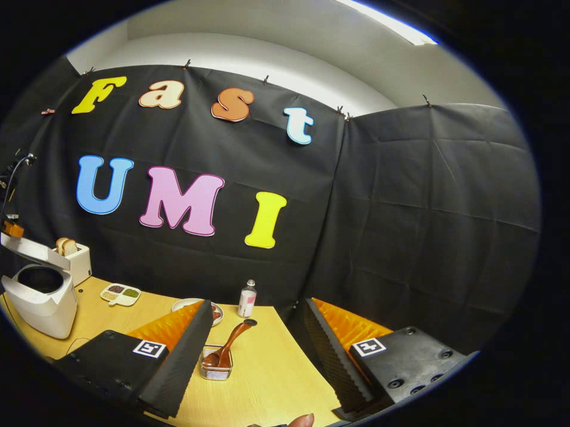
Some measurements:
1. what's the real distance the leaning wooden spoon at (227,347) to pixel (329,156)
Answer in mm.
1181 mm
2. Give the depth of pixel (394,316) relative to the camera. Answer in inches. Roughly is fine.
23 in
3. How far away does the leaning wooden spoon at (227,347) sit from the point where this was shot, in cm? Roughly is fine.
35 cm
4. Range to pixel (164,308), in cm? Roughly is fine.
54 cm
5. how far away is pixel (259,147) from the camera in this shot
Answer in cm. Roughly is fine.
91 cm
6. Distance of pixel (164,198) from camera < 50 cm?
no
